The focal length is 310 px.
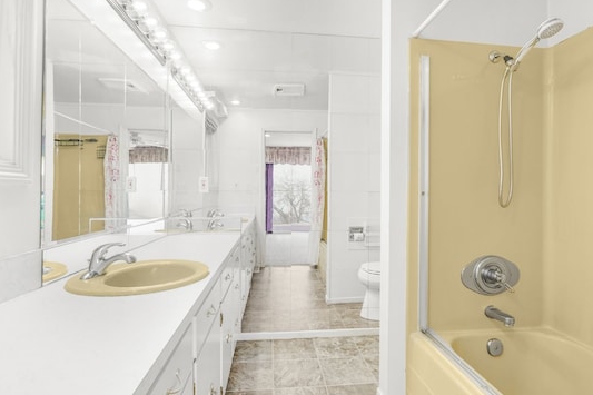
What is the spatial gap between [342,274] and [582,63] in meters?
1.98

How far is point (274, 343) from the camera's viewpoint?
2.38 meters

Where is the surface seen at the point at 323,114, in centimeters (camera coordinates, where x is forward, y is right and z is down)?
(252, 23, -69)

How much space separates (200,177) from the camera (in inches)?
104

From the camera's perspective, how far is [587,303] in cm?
146

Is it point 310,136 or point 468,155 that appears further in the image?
point 310,136

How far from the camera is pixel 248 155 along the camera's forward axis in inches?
104

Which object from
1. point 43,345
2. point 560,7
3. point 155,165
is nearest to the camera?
point 43,345

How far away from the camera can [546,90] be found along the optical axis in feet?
5.17

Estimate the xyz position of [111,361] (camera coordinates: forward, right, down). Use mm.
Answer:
(654, -372, 330)

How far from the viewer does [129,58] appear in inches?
68.6

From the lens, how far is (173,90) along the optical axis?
241 centimetres

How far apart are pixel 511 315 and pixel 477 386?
681 millimetres

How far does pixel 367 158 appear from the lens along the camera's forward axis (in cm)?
240

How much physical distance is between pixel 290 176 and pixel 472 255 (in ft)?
6.36

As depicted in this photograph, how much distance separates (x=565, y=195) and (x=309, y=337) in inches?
75.2

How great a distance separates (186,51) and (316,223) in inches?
67.9

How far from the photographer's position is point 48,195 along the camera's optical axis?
45.0 inches

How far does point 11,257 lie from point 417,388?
173 cm

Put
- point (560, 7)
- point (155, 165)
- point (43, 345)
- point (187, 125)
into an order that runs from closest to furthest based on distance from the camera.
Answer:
point (43, 345) → point (560, 7) → point (155, 165) → point (187, 125)

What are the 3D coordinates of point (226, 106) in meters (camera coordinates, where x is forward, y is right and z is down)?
(2.64, -0.59, -0.78)

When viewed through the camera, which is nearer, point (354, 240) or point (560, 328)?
point (560, 328)

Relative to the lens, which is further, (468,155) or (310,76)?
(310,76)
